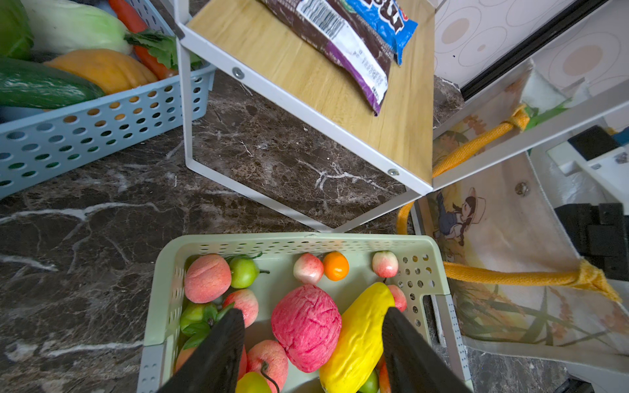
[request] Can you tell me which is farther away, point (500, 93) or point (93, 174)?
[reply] point (500, 93)
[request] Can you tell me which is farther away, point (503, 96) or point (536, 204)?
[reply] point (503, 96)
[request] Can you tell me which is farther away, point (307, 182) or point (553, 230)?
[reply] point (307, 182)
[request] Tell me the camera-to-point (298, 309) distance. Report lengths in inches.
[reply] 8.0
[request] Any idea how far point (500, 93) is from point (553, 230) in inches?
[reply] 6.5
